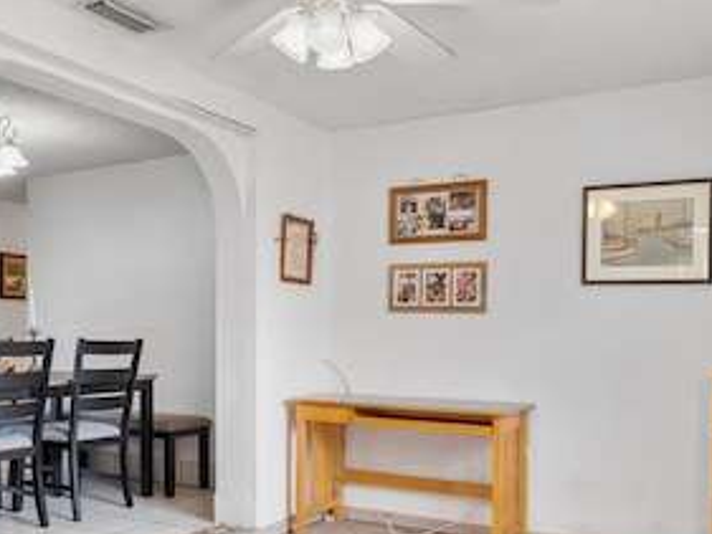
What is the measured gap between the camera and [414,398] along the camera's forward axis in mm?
4167

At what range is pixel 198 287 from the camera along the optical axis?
17.2 ft

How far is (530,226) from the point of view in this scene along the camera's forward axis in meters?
4.06

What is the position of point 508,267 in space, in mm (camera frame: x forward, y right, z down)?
(4093, 823, 12)

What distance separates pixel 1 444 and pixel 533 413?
9.12 feet

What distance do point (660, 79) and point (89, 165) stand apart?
157 inches

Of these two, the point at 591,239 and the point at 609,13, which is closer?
the point at 609,13

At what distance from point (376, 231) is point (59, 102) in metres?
1.92

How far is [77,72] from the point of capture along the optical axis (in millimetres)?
3023

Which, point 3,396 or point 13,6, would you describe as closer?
point 13,6

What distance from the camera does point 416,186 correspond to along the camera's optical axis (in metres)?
4.38

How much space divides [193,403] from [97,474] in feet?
2.94

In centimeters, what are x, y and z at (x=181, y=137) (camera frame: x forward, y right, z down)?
(378, -88, -64)

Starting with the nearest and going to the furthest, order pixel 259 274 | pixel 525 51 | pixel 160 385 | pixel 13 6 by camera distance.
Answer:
pixel 13 6 → pixel 525 51 → pixel 259 274 → pixel 160 385

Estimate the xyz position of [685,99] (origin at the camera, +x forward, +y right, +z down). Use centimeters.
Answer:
(372, 159, -79)

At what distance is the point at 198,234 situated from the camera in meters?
5.25

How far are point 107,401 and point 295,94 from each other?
2.06 m

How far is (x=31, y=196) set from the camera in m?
6.05

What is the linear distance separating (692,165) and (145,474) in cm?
352

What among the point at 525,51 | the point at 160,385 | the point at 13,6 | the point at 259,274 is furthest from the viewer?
the point at 160,385

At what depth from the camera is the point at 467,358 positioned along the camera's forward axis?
417 cm

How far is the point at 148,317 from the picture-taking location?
5445 mm

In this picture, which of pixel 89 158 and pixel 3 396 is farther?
pixel 89 158
